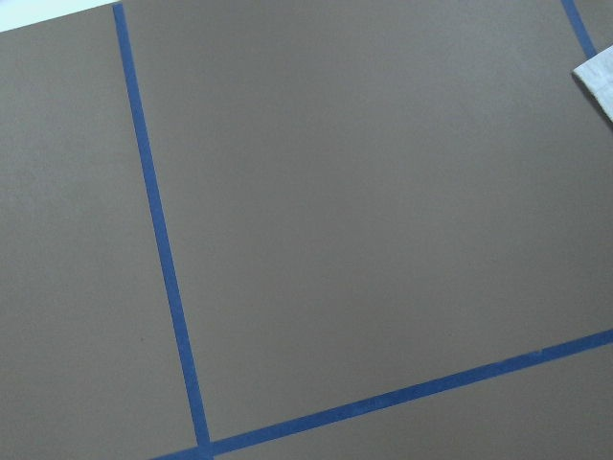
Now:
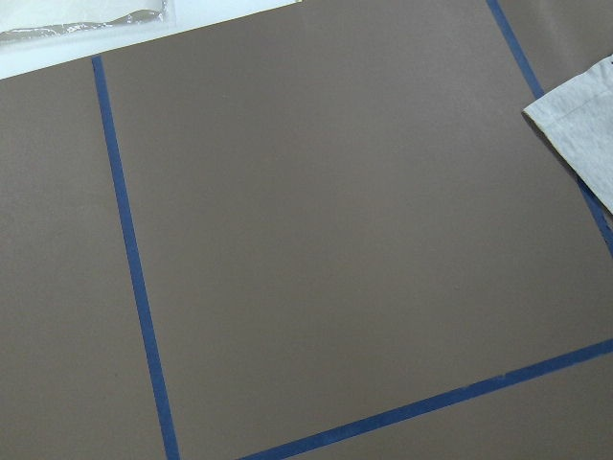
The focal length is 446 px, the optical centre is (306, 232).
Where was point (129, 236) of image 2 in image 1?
[154, 197]
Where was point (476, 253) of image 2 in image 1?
[517, 223]
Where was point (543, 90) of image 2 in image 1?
[596, 50]
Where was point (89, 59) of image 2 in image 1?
[110, 7]
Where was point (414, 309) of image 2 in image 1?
[449, 280]
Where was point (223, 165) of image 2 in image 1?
[251, 124]
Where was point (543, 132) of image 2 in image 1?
[594, 95]
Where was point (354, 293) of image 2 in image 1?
[387, 262]
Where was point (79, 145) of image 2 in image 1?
[101, 100]
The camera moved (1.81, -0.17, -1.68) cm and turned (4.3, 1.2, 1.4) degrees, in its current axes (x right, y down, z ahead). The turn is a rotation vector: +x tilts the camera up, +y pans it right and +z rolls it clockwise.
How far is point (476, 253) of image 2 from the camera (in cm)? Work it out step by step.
In image 1: (517, 223)
Lens distortion: small
Corrected for the turn = (517, 223) rotated by (-4.3, -1.2, -1.4) degrees = (506, 251)
Disparity in x = 506 - 476 = 30 px
Pixels from centre = 506 - 306 = 200 px
Depth = (focal length * move right - pixels from centre * move ahead) / disparity = (446 * 1.81 - 200 * (-1.68)) / 30 = (807.26 - (-336)) / 30 = 1143.26 / 30 = 38.1 cm
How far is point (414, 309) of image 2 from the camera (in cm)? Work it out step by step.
In image 1: (449, 280)
Lens distortion: small
Corrected for the turn = (449, 280) rotated by (-4.3, -1.2, -1.4) degrees = (442, 310)
Disparity in x = 442 - 414 = 28 px
Pixels from centre = 442 - 306 = 136 px
Depth = (focal length * move right - pixels from centre * move ahead) / disparity = (446 * 1.81 - 136 * (-1.68)) / 28 = (807.26 - (-228.48)) / 28 = 1035.74 / 28 = 37.0 cm
